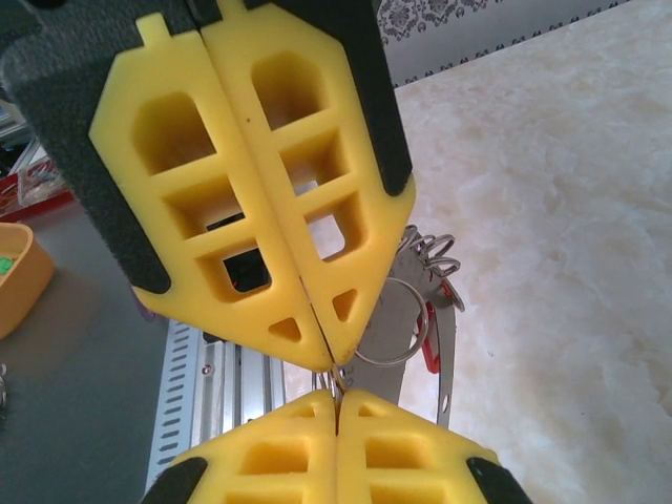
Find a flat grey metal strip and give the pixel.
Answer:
(448, 362)

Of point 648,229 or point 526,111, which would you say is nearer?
point 648,229

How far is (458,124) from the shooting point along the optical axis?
0.52 metres

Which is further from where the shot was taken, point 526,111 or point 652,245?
point 526,111

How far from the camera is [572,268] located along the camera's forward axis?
351 millimetres

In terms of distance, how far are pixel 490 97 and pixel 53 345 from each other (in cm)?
62.4

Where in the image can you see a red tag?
(431, 350)

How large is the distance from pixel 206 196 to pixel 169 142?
0.035 feet

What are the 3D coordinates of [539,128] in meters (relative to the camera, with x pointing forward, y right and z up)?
(0.469, 0.232, 0.146)

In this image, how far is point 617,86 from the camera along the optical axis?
47.3 centimetres

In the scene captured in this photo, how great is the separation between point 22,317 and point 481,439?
1.845 feet

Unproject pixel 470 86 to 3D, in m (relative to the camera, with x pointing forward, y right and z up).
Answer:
(0.559, 0.183, 0.231)

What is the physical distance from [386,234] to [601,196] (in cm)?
39.8

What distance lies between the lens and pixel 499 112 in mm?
508

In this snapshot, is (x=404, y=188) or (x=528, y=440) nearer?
(x=404, y=188)

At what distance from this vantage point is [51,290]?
55.6 cm

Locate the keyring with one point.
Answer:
[425,316]

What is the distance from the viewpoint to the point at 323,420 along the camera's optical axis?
0.248 ft

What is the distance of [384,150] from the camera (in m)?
0.07

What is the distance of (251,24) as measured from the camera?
0.193 feet
